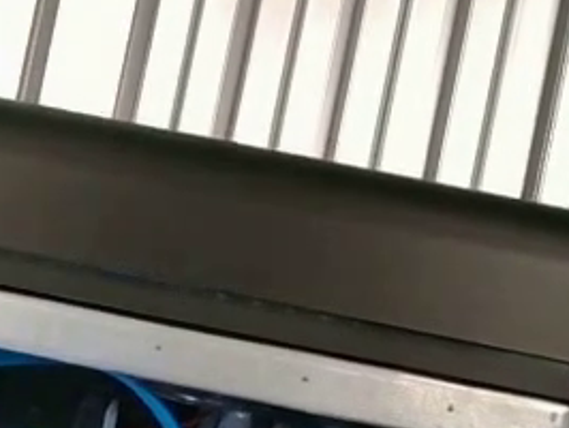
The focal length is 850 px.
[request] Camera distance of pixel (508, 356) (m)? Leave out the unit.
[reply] 0.158
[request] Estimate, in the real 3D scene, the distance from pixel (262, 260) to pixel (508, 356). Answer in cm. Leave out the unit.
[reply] 5.0
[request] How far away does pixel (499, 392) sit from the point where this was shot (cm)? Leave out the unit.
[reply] 15.8
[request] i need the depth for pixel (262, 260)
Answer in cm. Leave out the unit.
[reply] 15.8
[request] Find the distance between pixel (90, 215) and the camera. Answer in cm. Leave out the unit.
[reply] 15.9
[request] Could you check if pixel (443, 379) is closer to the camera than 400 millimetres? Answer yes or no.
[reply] Yes
